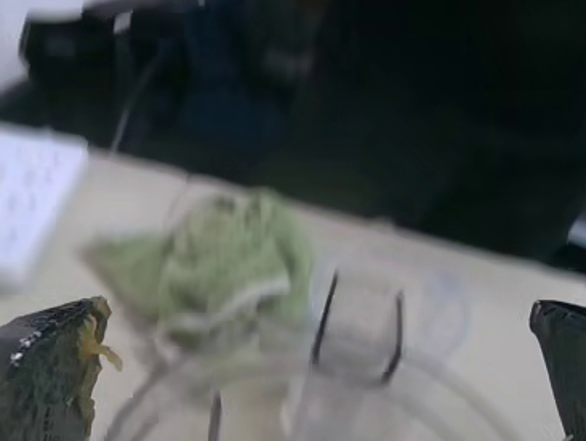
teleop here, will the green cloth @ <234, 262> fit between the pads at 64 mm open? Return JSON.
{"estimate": false}
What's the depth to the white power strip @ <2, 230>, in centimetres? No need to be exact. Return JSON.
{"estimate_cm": 47}
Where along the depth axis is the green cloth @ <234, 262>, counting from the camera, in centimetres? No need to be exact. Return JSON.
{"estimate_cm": 45}
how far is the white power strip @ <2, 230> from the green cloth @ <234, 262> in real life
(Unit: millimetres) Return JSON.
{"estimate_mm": 176}
